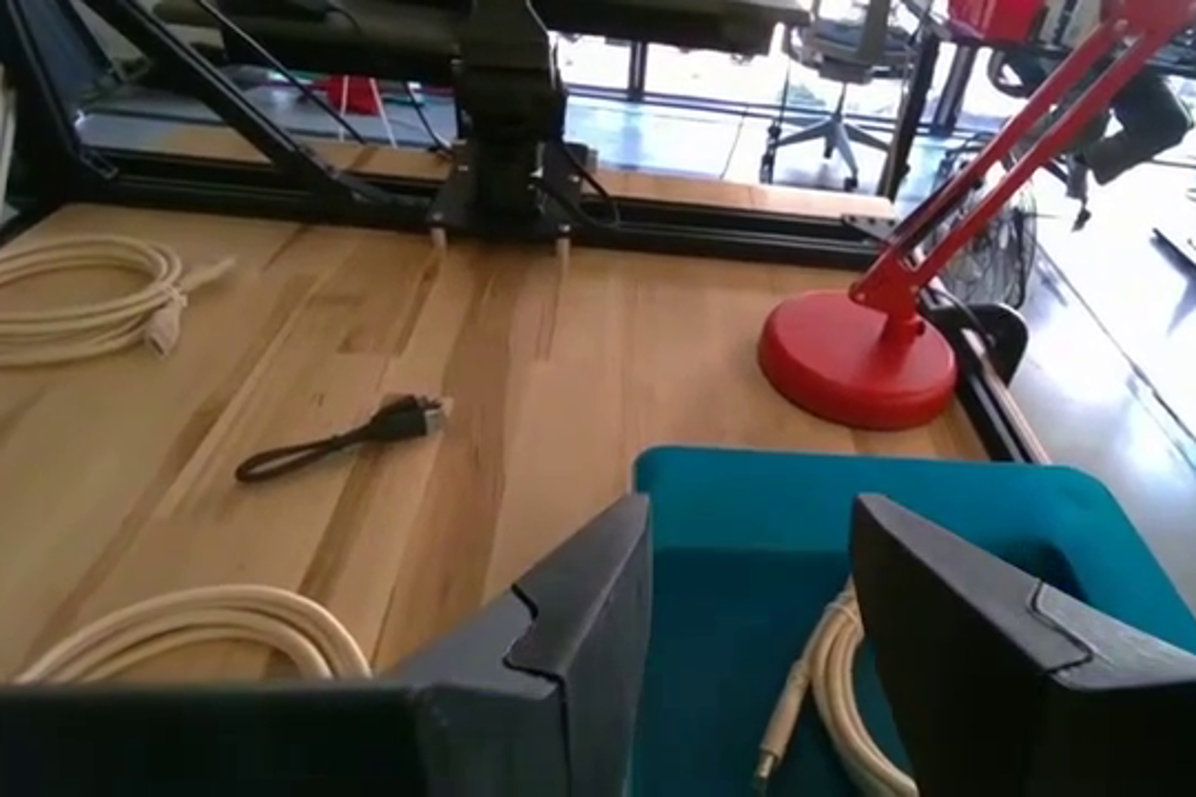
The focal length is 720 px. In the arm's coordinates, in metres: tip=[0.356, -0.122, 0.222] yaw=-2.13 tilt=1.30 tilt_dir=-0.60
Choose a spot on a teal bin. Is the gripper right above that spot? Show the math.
Teal bin: pixel (751, 508)
Going straight down, the gripper lands: below the picture
Error right in the picture ≈ 0.047 m
Error up in the picture ≈ 0.202 m
Picture right, in the arm's axes = (cos(yaw), sin(yaw)) = (cos(-2.13), sin(-2.13)) = (-0.531, -0.848)
Picture up, in the arm's axes = (-sin(yaw), cos(yaw)) = (0.848, -0.531)
Move = error right × picture right + error up × picture up = 0.047 × (-0.531, -0.848) + 0.202 × (0.848, -0.531) = (0.146, -0.147) m
Goal = tip + move = (0.356, -0.122) + (0.146, -0.147) = (0.502, -0.269) m
Length of the move = √(0.146² + (-0.147)²) = 0.207 m
Lined up (within 0.02 m)? 0.207 ≥ 0.02, so no
